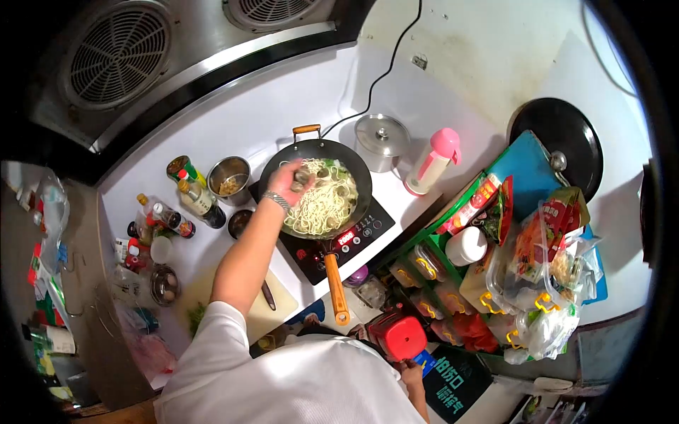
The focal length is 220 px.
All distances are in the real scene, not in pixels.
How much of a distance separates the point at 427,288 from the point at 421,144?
60.5 cm

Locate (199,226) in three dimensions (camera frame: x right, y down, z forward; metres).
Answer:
(-0.498, 0.055, 0.753)

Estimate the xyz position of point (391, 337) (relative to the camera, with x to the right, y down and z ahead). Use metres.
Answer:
(0.344, 0.659, 0.979)

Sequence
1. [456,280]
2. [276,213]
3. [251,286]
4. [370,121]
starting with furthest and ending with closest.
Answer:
1. [370,121]
2. [456,280]
3. [276,213]
4. [251,286]

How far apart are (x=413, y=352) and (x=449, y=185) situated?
0.910 m

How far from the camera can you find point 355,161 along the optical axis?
640 mm

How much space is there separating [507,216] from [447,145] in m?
0.293

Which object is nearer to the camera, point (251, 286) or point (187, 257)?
point (251, 286)

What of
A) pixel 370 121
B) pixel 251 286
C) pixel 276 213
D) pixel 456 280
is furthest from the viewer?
pixel 370 121

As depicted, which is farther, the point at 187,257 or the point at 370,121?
the point at 370,121

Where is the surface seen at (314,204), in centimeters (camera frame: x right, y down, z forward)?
(-3.5, -2.6, 65.8)

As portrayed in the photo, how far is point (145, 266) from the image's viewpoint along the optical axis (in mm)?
596

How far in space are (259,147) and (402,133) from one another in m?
0.611

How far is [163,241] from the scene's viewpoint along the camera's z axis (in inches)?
24.65

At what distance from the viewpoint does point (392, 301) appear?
3.978ft

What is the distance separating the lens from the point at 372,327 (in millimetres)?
1237

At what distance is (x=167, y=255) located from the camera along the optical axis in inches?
24.90

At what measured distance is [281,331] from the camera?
117.4cm

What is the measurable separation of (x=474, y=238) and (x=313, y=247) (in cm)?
49.4

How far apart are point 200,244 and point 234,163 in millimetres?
328

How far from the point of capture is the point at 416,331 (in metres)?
0.999

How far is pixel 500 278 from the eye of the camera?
16.52 inches

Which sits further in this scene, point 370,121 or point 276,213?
point 370,121
